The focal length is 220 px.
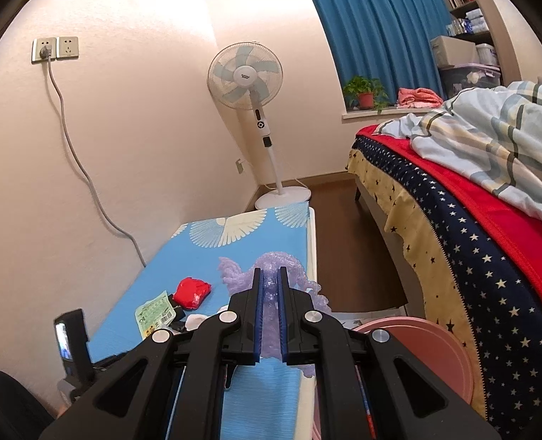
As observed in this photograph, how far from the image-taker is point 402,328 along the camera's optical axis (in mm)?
277

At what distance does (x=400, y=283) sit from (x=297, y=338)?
77.4cm

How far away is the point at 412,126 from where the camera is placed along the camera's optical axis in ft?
1.90

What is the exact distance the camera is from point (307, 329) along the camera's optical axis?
73 millimetres

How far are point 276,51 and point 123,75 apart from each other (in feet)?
3.72

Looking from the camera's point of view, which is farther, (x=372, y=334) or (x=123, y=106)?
(x=123, y=106)

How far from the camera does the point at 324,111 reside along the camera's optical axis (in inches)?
53.94

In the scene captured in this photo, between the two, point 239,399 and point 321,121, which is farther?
point 321,121

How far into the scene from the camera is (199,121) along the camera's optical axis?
95.8cm

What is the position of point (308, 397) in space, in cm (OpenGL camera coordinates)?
(4.4, -20.8, -18.9)

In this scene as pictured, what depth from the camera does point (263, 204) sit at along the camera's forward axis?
147.8 cm

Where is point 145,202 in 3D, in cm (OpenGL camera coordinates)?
(-38.4, 5.6, -59.0)

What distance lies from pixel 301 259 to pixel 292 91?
1.33 metres

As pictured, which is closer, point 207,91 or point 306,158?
point 207,91

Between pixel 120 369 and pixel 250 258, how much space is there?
1.454 feet

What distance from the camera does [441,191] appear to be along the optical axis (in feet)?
0.95

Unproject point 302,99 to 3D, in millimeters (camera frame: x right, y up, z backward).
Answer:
(222, 843, -1345)

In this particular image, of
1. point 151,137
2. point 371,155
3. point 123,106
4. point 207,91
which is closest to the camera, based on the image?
point 123,106

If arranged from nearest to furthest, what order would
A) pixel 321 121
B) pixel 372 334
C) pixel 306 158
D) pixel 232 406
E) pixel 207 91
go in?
pixel 372 334 → pixel 232 406 → pixel 207 91 → pixel 321 121 → pixel 306 158

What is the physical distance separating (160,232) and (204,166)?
1.458 ft

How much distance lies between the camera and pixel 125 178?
1.686ft

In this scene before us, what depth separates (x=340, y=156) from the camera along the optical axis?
151.9cm

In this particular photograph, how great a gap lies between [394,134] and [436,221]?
493 millimetres
